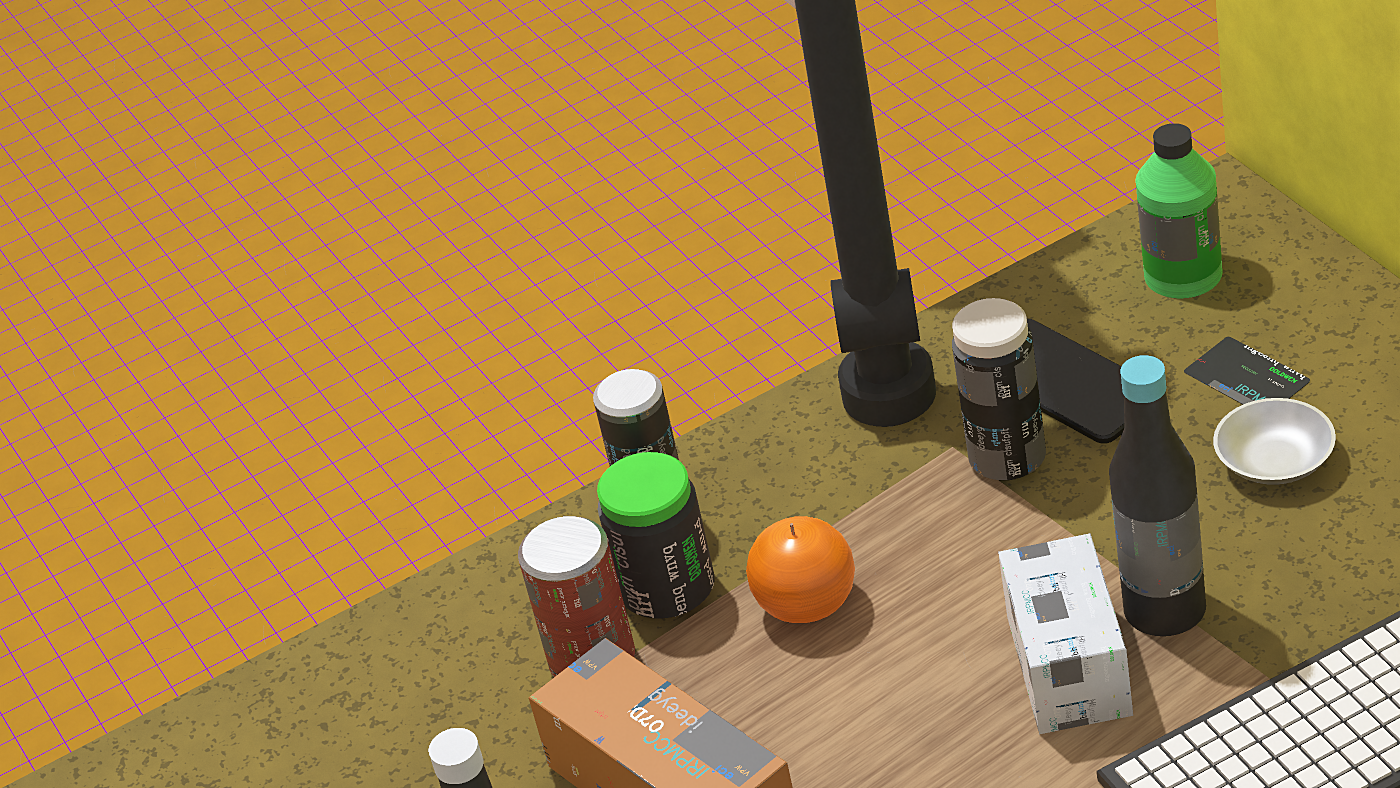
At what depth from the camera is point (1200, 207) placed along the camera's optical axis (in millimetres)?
2475

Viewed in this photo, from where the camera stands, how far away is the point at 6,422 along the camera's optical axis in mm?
4125

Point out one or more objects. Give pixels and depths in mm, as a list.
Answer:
- jar (655, 535): 2288 mm
- bottle (1155, 510): 2172 mm

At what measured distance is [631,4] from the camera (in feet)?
15.170

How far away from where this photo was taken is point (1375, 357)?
2.441 metres

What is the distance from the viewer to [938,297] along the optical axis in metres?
4.004

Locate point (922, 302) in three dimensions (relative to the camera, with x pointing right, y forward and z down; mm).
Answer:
(285, 4002, -117)

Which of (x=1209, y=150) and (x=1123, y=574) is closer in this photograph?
(x=1123, y=574)

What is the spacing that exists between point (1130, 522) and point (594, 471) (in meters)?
1.728

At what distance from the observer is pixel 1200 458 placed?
2.389m

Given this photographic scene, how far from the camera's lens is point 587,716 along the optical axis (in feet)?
7.168

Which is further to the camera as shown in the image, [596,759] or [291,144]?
[291,144]

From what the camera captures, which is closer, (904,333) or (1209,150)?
(904,333)

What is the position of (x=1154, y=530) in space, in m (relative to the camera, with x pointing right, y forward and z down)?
(0.318, 2.185, 0.096)

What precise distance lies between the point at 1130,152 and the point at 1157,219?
5.583 ft

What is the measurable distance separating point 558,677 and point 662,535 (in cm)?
14.1

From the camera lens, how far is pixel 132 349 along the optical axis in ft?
13.774

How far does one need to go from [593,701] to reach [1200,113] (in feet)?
7.297
